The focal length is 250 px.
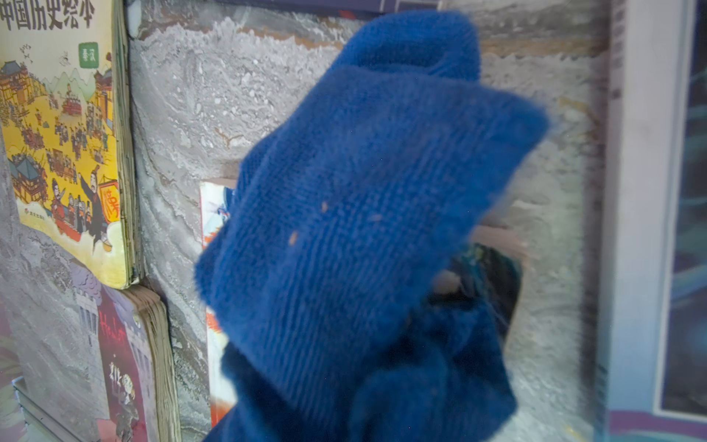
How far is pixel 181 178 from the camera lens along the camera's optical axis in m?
0.163

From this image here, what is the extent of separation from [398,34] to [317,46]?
0.046m

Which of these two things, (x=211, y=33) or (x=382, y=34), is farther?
(x=211, y=33)

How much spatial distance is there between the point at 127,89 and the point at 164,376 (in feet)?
0.650

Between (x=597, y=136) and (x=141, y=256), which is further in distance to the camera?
(x=141, y=256)

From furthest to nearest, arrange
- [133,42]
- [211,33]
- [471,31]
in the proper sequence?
[133,42] → [211,33] → [471,31]

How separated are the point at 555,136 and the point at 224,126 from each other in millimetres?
153

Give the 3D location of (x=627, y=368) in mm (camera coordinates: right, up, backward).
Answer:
(87, -45, -78)

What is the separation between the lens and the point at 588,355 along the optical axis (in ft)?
0.279

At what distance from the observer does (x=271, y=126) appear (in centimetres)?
12.7

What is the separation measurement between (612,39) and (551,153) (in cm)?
3.1

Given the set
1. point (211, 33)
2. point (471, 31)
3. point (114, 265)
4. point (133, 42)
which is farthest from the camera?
point (114, 265)

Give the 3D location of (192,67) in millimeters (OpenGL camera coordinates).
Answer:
(-93, 82, -144)

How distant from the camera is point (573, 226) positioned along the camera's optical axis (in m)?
0.081

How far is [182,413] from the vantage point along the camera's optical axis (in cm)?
20.6

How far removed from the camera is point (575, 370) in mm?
87

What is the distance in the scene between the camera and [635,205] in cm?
7.4

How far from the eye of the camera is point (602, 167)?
0.077 m

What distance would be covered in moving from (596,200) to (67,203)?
0.347 m

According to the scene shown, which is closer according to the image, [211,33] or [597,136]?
[597,136]

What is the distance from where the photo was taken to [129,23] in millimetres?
159

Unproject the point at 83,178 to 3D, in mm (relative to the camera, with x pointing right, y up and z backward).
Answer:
(-211, 28, -193)
